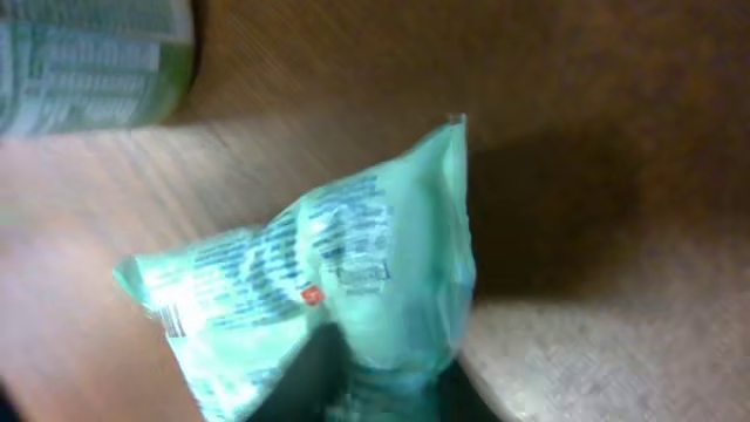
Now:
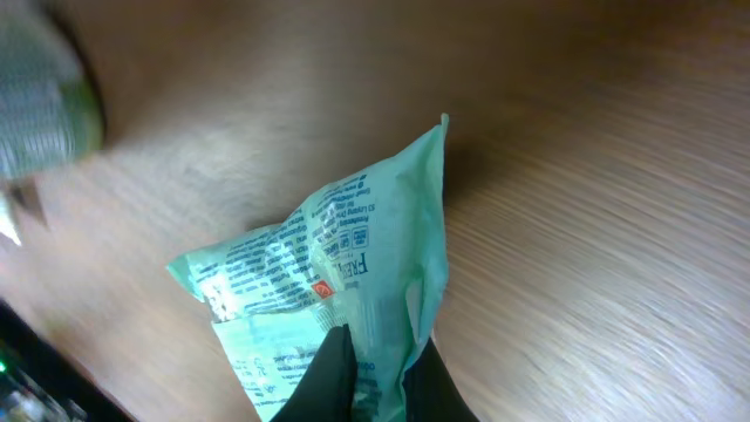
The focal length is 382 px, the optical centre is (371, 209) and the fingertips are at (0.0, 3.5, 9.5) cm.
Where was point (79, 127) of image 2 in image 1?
[158, 99]
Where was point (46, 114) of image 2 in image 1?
[132, 81]
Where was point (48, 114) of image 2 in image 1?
[134, 82]
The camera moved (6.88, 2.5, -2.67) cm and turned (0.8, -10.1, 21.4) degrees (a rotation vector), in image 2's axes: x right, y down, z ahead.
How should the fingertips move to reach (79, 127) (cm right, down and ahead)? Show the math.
Same point in image 1: (158, 99)
Lens distortion: small
With the camera's turn undone = (158, 99) rotated by (-0.8, 10.1, -21.4) degrees = (217, 180)
Parallax in x = 217 - 79 = 138 px
Pixels from centre = 217 - 371 = -154 px
Depth = (focal length · move right - pixels from centre · move ahead) / parallax = (382 · 6.88 - (-154) · (-2.67)) / 138 = (2628.16 - 411.18) / 138 = 2216.98 / 138 = 16.1 cm
Right of the camera ≈ -12.5 cm
Down from the camera ≈ -3.5 cm
Offset = (right, down, depth) - fingertips = (-12.5, -3.5, 16.1) - (0.0, 3.5, 9.5) = (-12.5, -7.0, 6.6) cm
Is that point where the fingertips would close? no
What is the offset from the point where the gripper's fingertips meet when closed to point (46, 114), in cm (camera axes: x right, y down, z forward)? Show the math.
Same point in image 1: (132, 81)
Lens distortion: small
With the camera's turn undone = (132, 81) rotated by (-0.8, 10.1, -21.4) degrees = (191, 173)
Parallax in x = 191 - 46 = 145 px
Pixels from centre = 191 - 371 = -180 px
Depth = (focal length · move right - pixels from centre · move ahead) / parallax = (382 · 6.88 - (-180) · (-2.67)) / 145 = (2628.16 - 480.6) / 145 = 2147.56 / 145 = 14.8 cm
Right of the camera ≈ -12.8 cm
Down from the camera ≈ -3.8 cm
Offset = (right, down, depth) - fingertips = (-12.8, -3.8, 14.8) - (0.0, 3.5, 9.5) = (-12.8, -7.3, 5.3) cm
Is that point where the fingertips would close? no
